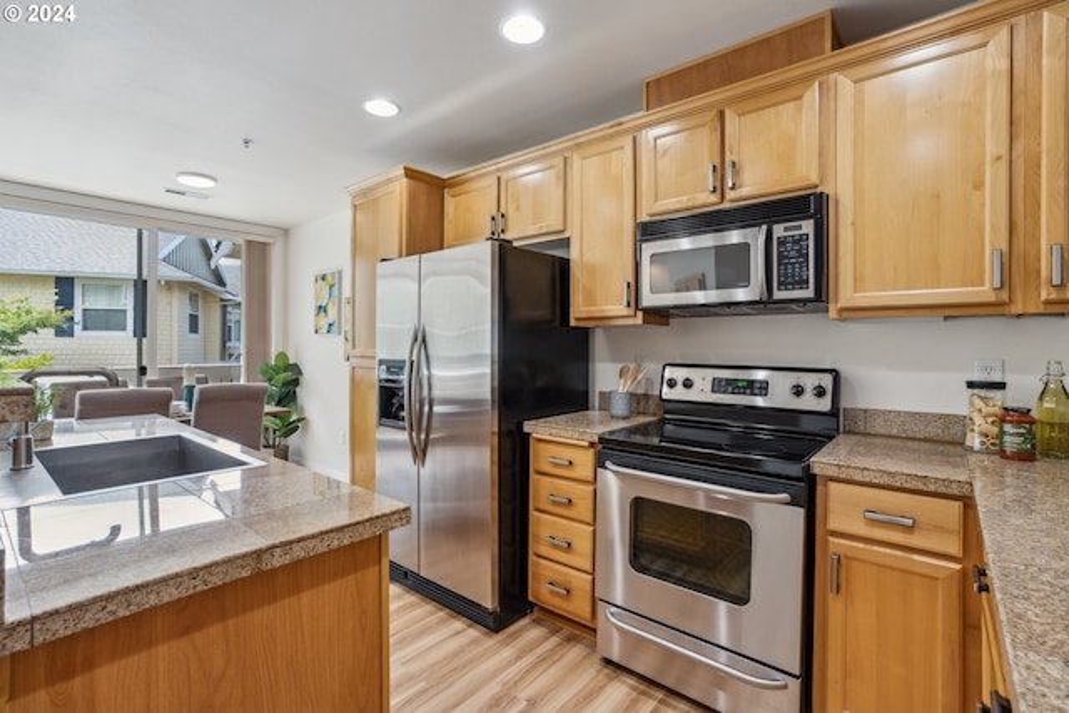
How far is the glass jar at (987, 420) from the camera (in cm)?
172.4
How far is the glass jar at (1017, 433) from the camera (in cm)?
159.1
